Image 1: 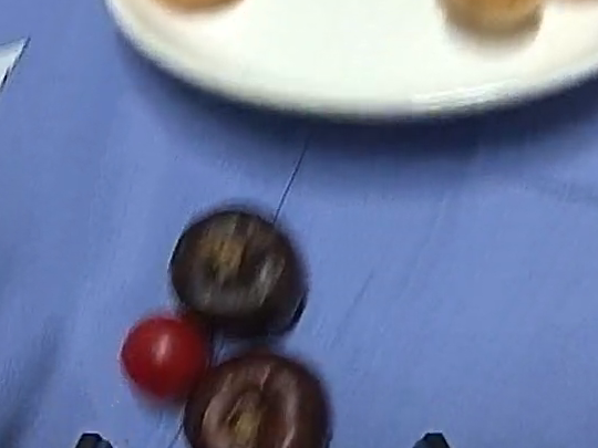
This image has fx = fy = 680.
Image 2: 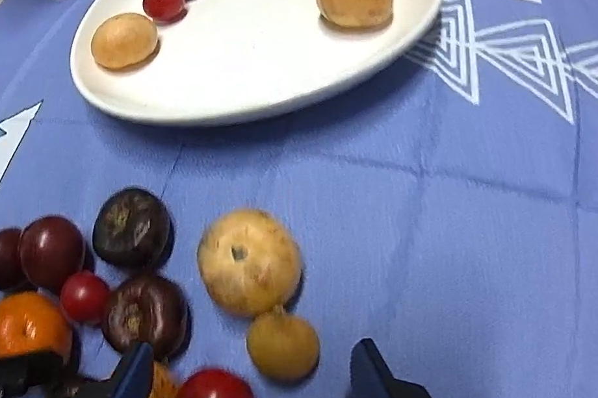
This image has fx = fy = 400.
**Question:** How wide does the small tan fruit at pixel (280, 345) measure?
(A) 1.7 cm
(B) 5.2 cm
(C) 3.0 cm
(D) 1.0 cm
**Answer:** C

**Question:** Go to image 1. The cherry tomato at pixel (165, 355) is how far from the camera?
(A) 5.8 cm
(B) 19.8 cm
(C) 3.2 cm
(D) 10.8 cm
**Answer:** B

